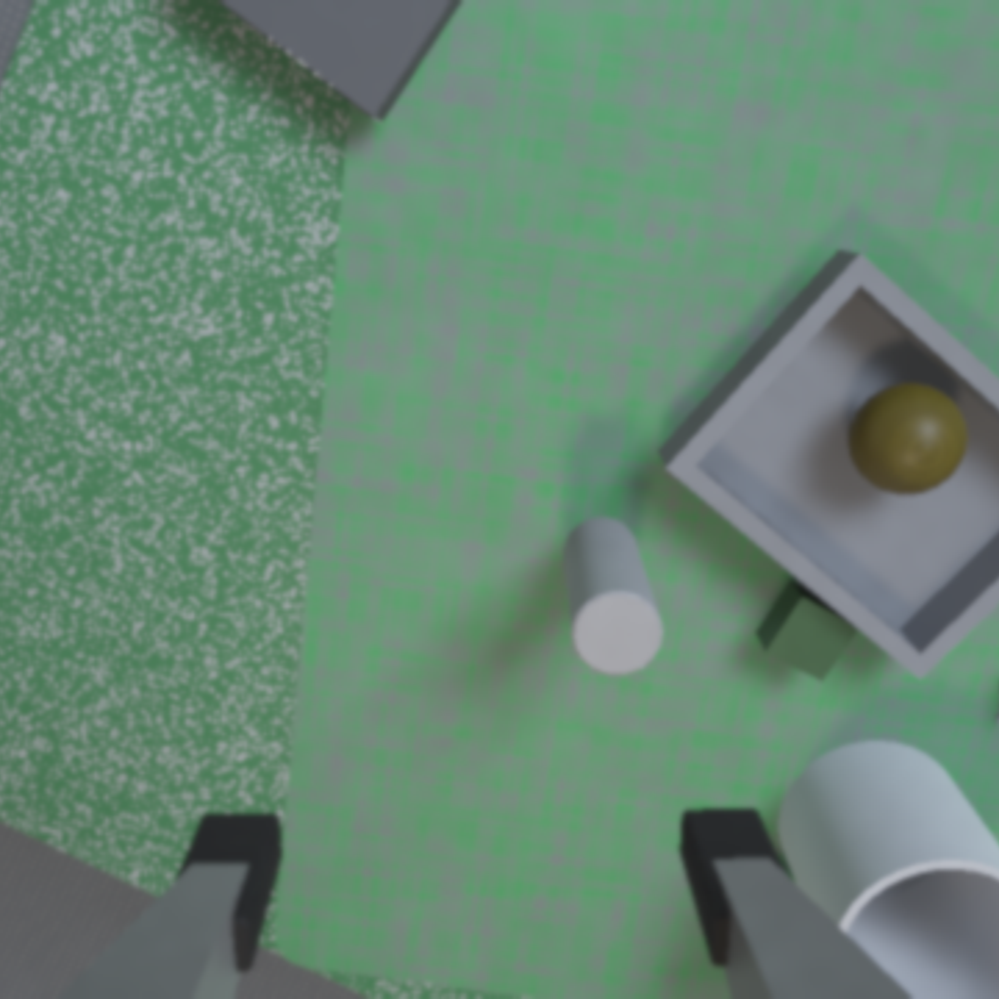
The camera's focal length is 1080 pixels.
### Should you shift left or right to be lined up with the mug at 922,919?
right

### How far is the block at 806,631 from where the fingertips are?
28.8 centimeters

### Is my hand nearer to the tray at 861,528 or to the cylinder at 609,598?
the cylinder

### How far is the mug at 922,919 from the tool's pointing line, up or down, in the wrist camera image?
20.7 centimeters down

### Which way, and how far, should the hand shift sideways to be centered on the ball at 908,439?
14.6 centimeters right

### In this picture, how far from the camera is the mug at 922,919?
43.7 centimeters

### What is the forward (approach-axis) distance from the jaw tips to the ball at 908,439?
22.6 centimeters

